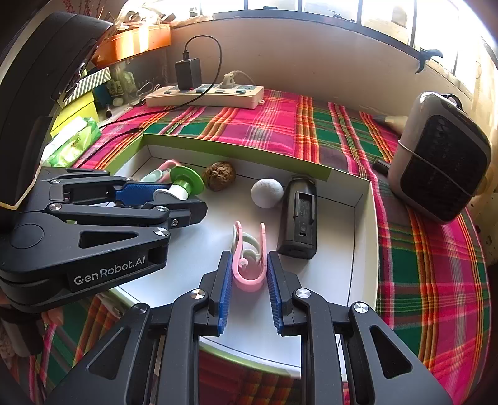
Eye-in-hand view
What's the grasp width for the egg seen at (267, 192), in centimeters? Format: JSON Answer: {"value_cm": 2.6}
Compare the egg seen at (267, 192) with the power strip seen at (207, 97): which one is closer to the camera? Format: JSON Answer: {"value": "egg"}
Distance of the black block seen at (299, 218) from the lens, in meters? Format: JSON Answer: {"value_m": 0.128}
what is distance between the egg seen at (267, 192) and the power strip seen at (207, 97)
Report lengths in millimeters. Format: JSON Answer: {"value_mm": 262}
